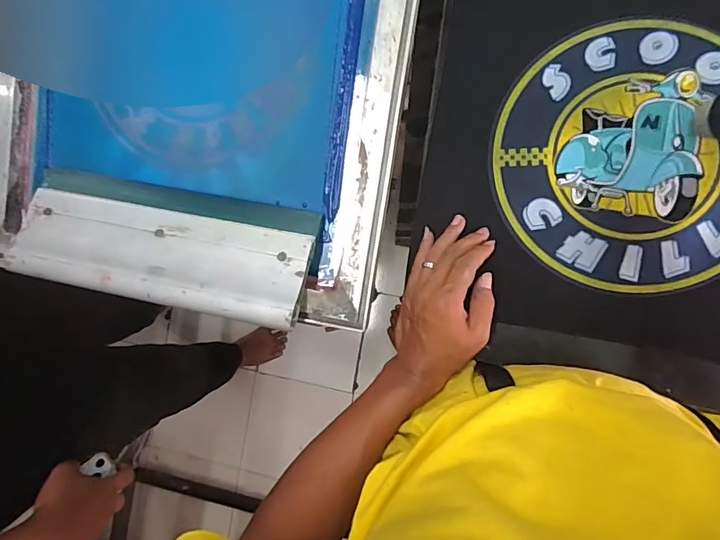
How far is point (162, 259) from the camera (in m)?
0.480
